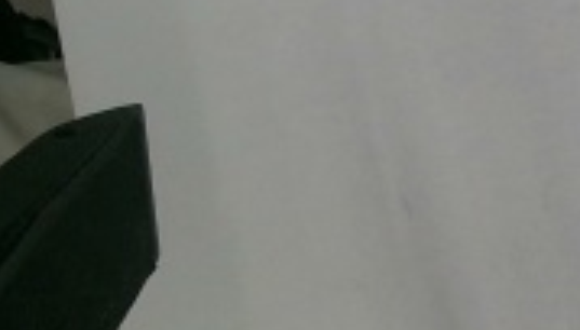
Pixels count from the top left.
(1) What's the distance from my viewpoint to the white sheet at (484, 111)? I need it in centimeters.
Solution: 26.3cm.
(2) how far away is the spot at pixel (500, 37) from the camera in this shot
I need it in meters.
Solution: 0.266m.
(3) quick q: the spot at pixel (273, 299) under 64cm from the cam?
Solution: Yes.
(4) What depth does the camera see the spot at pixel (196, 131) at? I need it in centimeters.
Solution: 27.5cm.
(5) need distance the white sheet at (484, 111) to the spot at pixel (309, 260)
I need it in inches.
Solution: 3.4in.
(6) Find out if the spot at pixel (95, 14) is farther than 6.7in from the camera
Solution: Yes.
